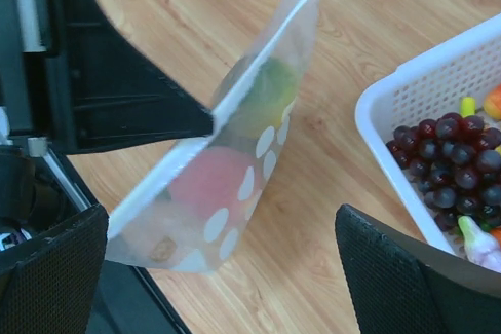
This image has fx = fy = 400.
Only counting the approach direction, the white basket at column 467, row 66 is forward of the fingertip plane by 25.2 cm.
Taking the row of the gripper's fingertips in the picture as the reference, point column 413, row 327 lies below it.
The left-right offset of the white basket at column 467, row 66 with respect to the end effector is 24.6 cm right.
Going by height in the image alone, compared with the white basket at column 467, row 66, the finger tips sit lower.
